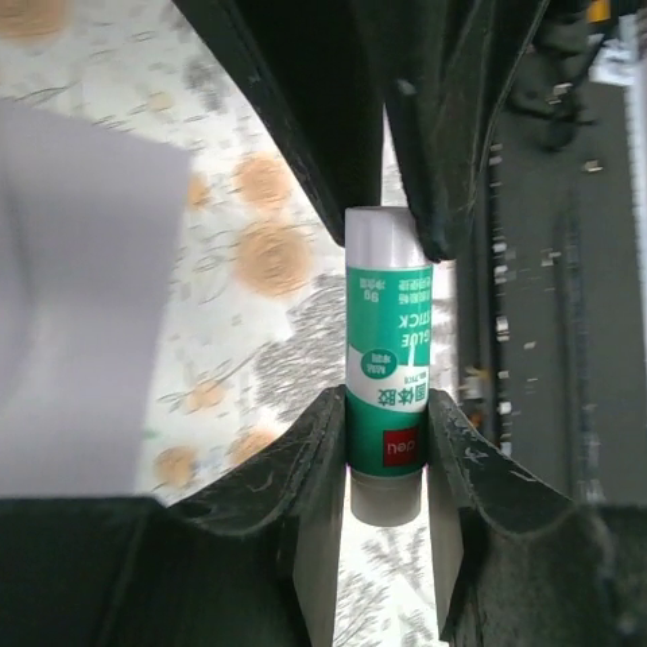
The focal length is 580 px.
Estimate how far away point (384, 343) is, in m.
0.12
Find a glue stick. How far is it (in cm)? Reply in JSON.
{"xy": [386, 262], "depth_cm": 12.1}
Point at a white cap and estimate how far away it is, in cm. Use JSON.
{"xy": [386, 495], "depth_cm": 13.2}
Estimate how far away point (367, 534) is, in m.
0.31
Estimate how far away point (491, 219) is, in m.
0.37
